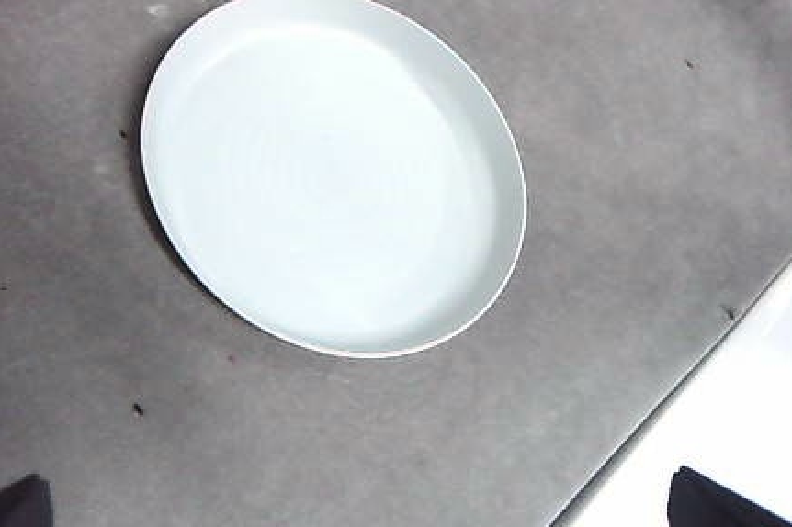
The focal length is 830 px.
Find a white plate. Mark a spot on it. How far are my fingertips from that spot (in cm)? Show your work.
Where the fingertips would meet: at (369, 493), depth: about 12.3 cm
White plate: at (335, 177), depth: about 39.9 cm
Forward = object depth - fingertip depth = 39.9 - 12.3 = 27.6 cm
Right of the fingertips: about -1.4 cm
Down from the fingertips: about -8.5 cm
Total distance = sqrt(forward^2 + right^2 + down^2) = sqrt(27.6^2 + (-1.4)^2 + (-8.5)^2) = 28.9 cm
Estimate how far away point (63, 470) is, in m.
0.318
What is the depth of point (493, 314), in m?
0.411
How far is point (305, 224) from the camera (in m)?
0.384
